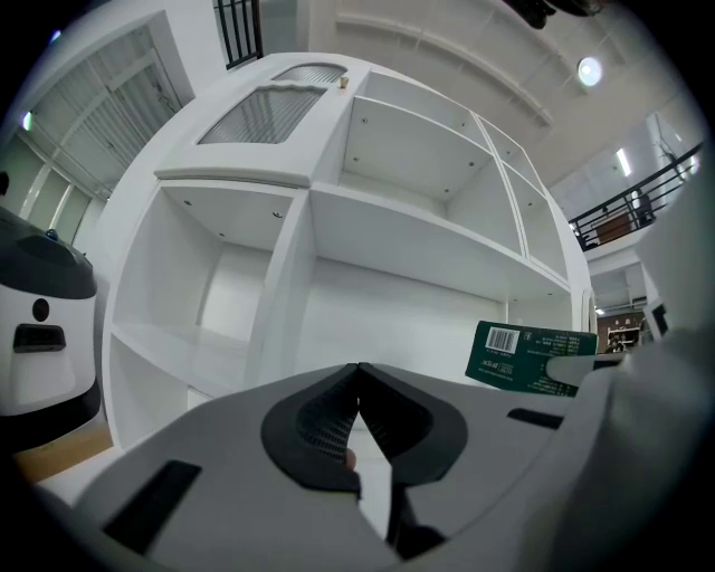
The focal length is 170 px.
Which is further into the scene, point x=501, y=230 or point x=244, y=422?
Point x=501, y=230.
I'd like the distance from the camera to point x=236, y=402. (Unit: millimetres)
Approximately 55 mm.
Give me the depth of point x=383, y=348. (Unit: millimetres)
Approximately 412 mm.
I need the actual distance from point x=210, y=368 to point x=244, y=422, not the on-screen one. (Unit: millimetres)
Approximately 462 mm.
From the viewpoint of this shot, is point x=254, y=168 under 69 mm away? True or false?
False.
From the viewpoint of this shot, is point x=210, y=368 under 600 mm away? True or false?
True.
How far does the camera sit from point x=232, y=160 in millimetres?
Approximately 166 mm.
